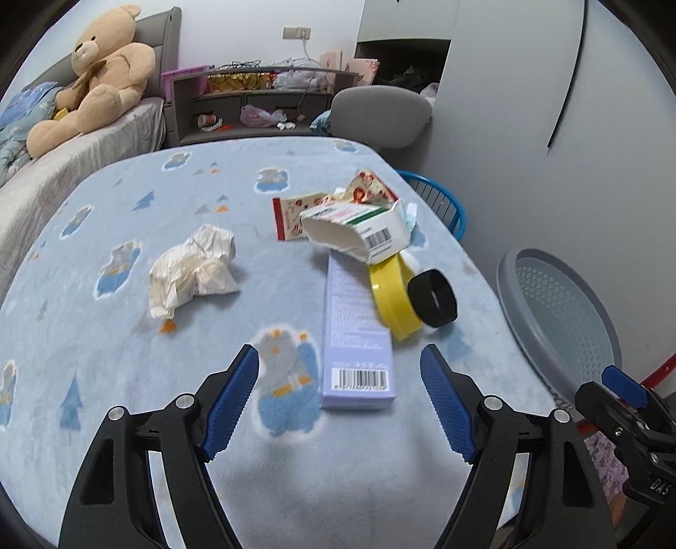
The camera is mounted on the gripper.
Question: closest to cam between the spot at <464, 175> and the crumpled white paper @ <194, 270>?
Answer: the crumpled white paper @ <194, 270>

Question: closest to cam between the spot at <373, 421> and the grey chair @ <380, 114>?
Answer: the spot at <373, 421>

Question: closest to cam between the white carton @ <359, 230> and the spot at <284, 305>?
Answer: the white carton @ <359, 230>

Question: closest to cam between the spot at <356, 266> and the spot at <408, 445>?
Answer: the spot at <408, 445>

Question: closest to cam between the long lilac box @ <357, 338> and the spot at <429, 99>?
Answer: the long lilac box @ <357, 338>

